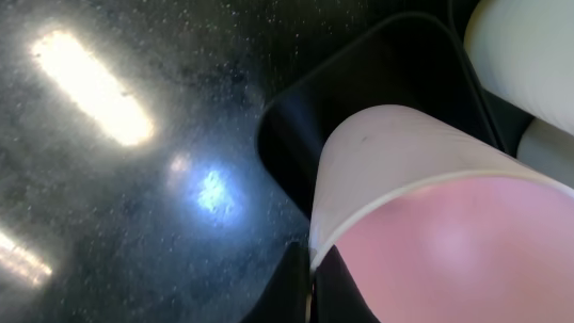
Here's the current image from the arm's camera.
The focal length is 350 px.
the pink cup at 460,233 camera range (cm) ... 13
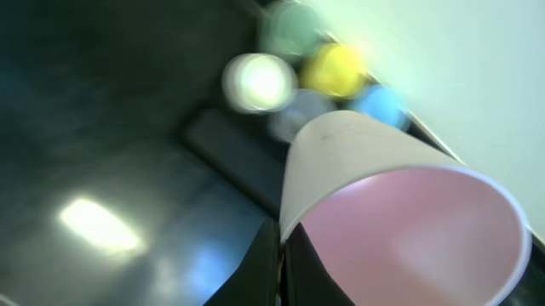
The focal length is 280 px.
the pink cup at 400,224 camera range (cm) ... 13
